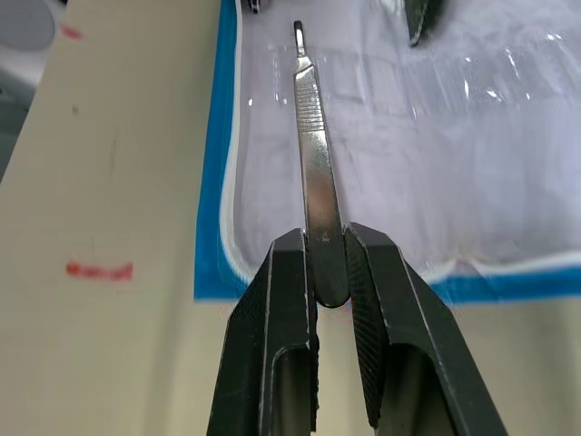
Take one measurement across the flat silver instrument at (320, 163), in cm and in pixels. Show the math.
Physical span ≈ 1.0 cm
Edge pixels: (300, 165), (331, 162)
Span in the image = √((331 − 300)² + (165 − 162)²) = 31 px
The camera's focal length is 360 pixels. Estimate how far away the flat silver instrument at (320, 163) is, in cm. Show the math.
Depth = focal length × physical span ÷ span in the image = 360 × 1.0 ÷ 31 = 11.6 cm
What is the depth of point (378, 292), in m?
0.066
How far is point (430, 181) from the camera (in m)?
0.148
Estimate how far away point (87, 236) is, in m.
0.133
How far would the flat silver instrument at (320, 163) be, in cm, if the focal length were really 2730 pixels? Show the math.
Depth = focal length × physical span ÷ span in the image = 2730 × 1.0 ÷ 31 = 88.1 cm
